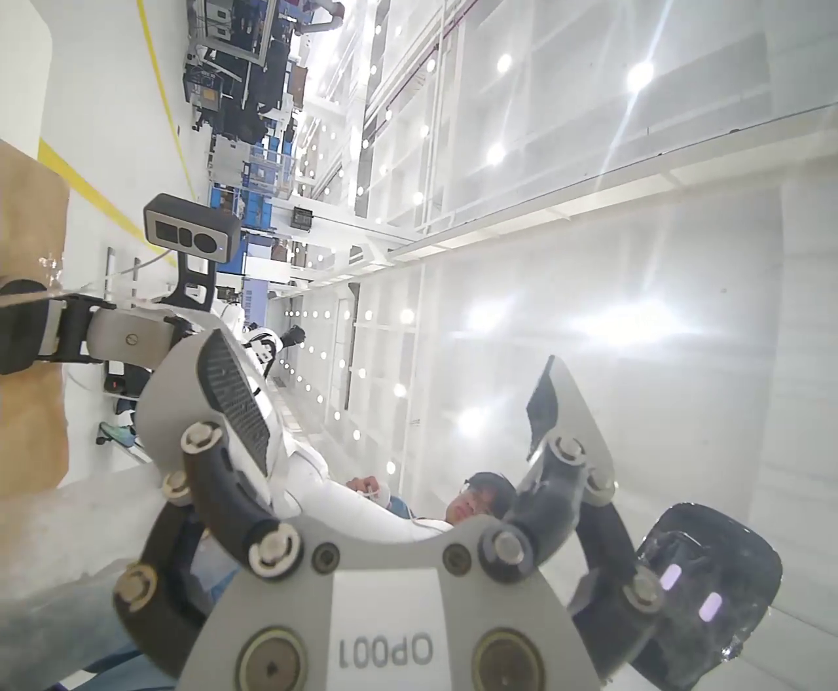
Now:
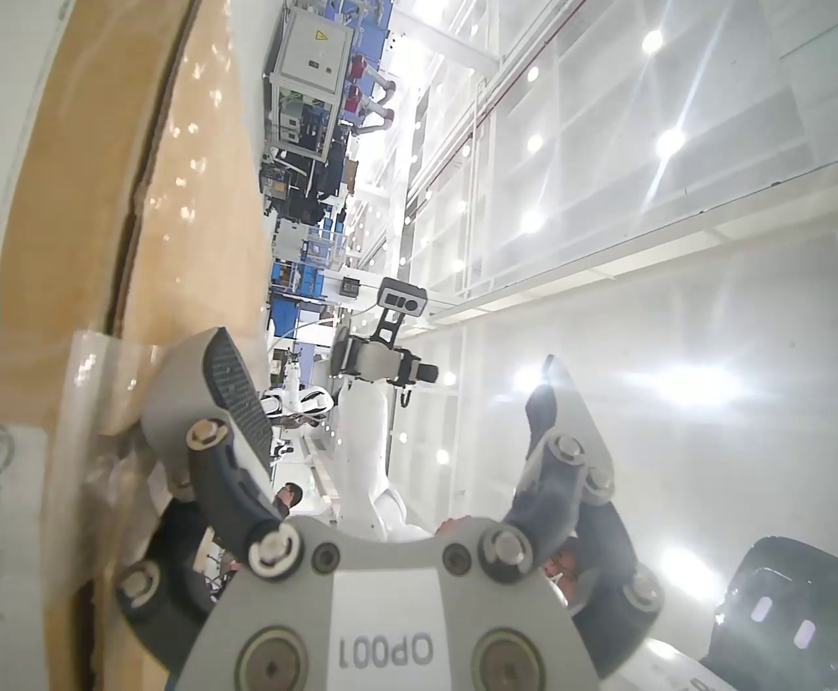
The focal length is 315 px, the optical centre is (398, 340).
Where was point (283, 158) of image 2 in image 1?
[212, 59]
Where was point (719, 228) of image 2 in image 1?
[674, 172]
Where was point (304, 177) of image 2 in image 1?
[239, 84]
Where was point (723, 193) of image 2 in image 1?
[685, 136]
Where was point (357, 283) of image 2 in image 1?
[310, 214]
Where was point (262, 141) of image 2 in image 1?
[185, 37]
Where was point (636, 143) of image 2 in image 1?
[607, 73]
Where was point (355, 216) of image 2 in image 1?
[307, 135]
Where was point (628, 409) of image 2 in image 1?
[570, 346]
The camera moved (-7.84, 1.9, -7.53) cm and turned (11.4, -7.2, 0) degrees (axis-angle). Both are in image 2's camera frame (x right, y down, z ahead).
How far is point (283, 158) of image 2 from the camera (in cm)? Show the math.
Match in image 1: (212, 59)
Lens distortion: too large to triangulate
Estimated depth ≈ 469.0 cm
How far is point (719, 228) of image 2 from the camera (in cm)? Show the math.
Match in image 1: (674, 172)
Lens distortion: too large to triangulate
Estimated depth ≈ 411.2 cm
